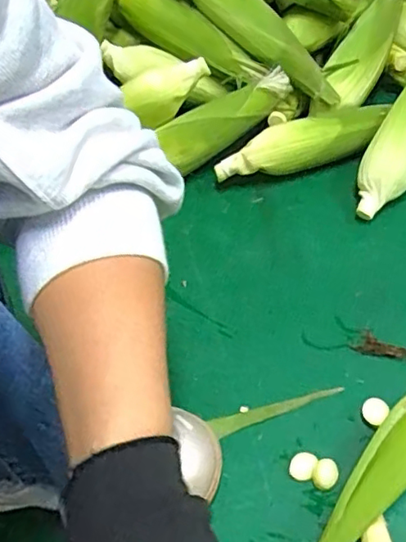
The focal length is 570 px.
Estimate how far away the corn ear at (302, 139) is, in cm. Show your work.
Opposite edges: (214, 167), (380, 125)
True span: about 21.9 cm
Span in the image = sqrt((380 - 214)^2 + (167 - 125)^2) = 171 px
Depth = focal length * true span / span in the image = 570 * 21.9 / 171 = 73.0 cm
